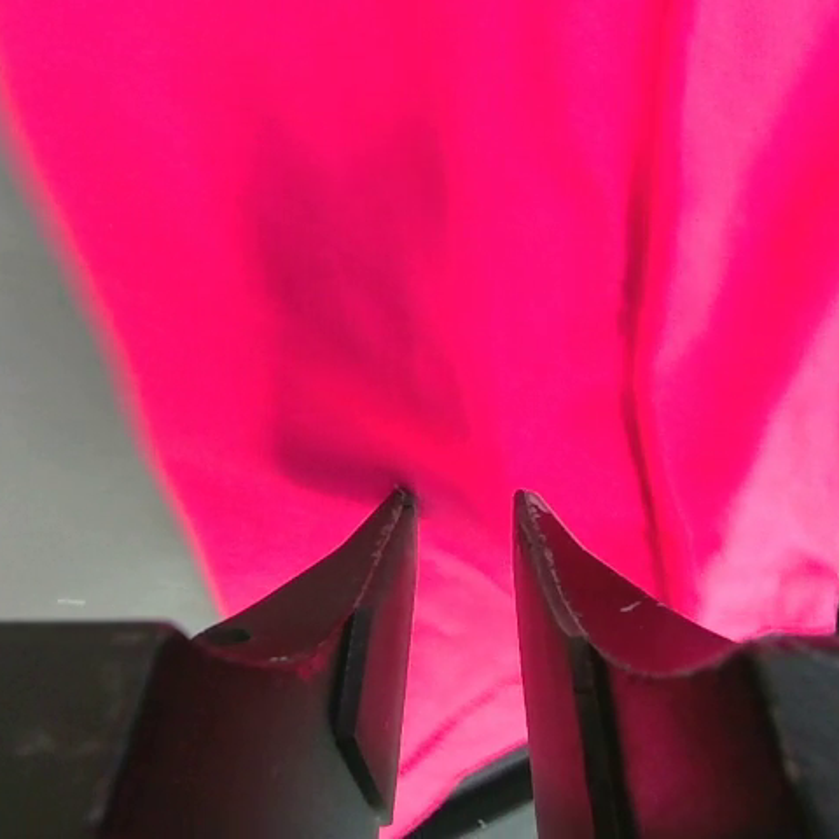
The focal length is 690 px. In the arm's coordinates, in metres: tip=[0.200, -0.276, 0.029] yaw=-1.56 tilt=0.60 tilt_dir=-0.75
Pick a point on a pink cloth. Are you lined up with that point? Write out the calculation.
Pink cloth: at (602, 254)
Where the gripper would land if it went straight down: (445, 488)
Offset right in the picture: about 0.037 m
Offset up in the picture: about 0.051 m
Picture right, in the arm's axes = (cos(yaw), sin(yaw)) = (cos(-1.56), sin(-1.56)) = (0.011, -1.000)
Picture up, in the arm's axes = (-sin(yaw), cos(yaw)) = (1.000, 0.011)
Move = offset right * picture right + offset up * picture up = 0.037 * (0.011, -1.000) + 0.051 * (1.000, 0.011) = (0.051, -0.036) m
Goal = tip + move = (0.200, -0.276) + (0.051, -0.036) = (0.251, -0.312) m
Length of the move = sqrt(0.051^2 + (-0.036)^2) = 0.062 m
Lined up (within 0.02 m)? 0.062 >= 0.02, so no
